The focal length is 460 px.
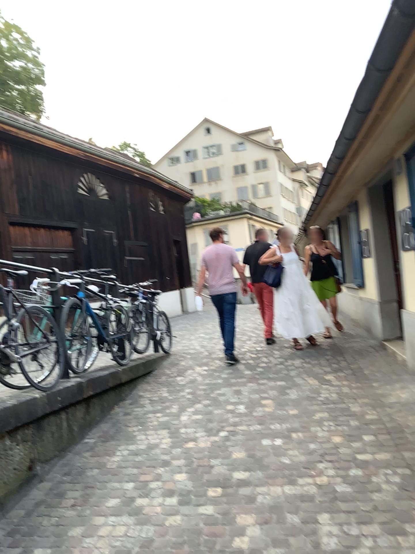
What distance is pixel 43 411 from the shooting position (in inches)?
134

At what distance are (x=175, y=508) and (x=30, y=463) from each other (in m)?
1.18

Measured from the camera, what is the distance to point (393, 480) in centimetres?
276

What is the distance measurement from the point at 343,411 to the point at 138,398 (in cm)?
215

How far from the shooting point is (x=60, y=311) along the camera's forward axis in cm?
412

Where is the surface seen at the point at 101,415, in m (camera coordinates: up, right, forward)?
(-1.35, -1.03, 4.45)

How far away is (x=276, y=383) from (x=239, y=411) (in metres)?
0.86

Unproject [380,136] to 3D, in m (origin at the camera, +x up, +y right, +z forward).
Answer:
(1.20, 1.49, 4.00)

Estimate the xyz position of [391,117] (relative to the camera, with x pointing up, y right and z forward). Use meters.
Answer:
(1.17, 1.35, 3.40)

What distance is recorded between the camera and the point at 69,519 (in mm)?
2736

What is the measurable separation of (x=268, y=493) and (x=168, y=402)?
2.08 m

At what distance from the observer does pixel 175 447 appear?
141 inches

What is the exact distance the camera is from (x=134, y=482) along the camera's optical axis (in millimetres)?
3090

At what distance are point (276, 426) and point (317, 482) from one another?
964 mm

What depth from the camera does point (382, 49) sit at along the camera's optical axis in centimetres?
263

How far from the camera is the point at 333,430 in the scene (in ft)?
11.7

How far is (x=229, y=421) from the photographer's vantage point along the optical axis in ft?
13.1

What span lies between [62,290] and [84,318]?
0.55 metres
